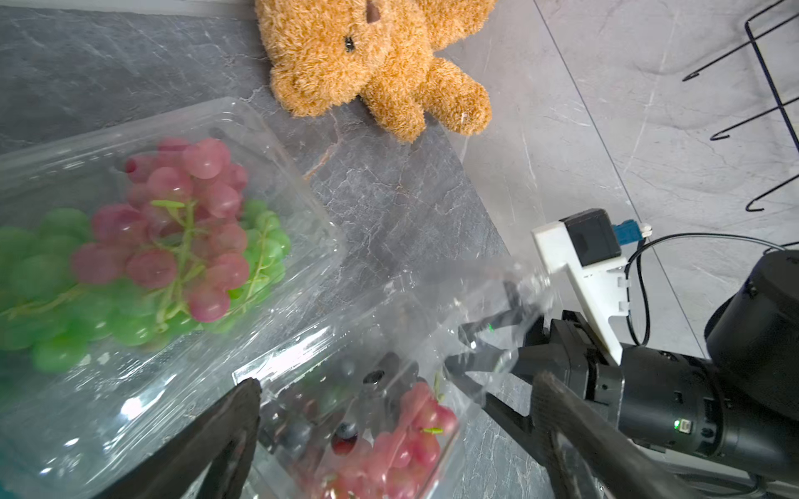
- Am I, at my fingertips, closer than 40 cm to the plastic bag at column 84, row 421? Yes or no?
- yes
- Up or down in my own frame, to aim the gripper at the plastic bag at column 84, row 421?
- down
